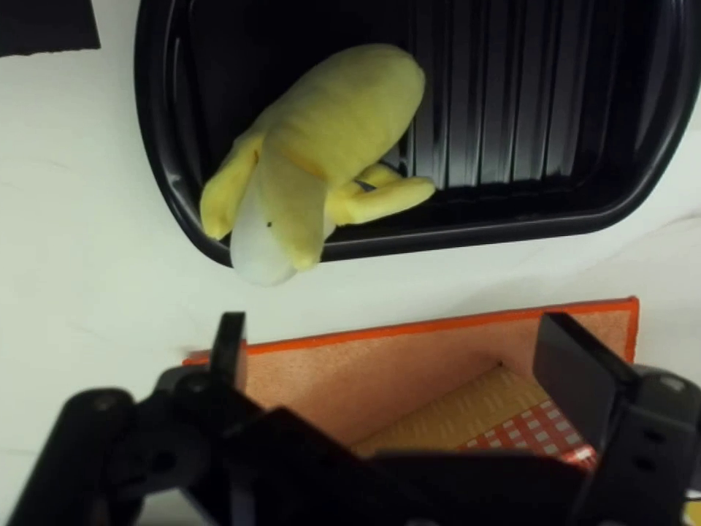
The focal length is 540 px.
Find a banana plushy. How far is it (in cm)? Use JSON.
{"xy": [350, 109], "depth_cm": 22.2}
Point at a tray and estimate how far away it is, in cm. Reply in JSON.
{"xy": [515, 235], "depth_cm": 27.8}
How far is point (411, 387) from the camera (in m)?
0.341
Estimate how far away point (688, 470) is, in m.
0.084
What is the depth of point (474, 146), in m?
0.279
